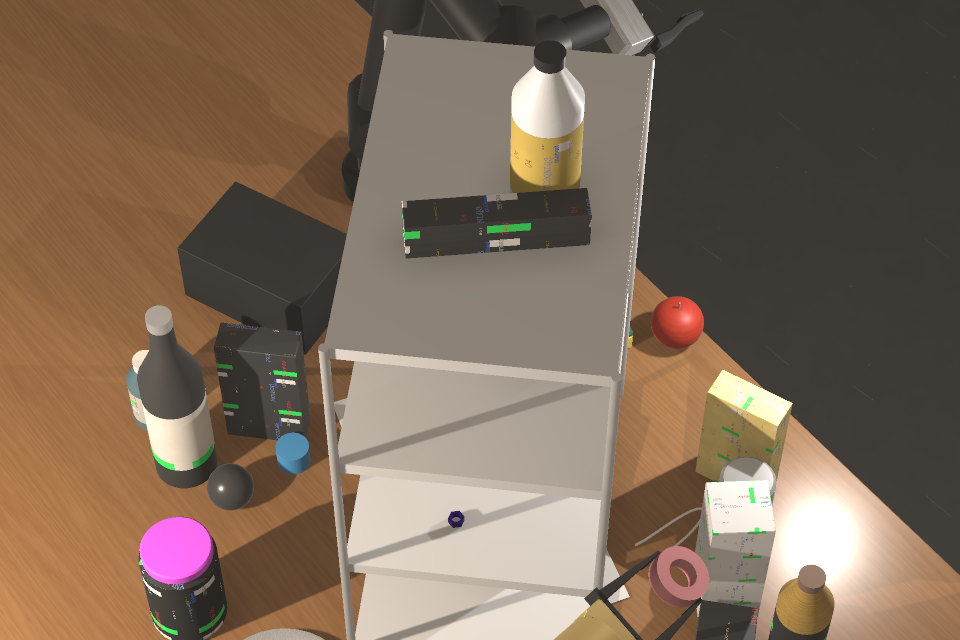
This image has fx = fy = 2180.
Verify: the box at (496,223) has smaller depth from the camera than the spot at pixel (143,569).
yes
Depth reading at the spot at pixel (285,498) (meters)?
Roughly 2.66 meters from the viewpoint.
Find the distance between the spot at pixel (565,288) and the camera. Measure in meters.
I'd say 2.08 meters.
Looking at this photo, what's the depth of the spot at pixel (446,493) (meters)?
It's roughly 2.41 meters from the lens.
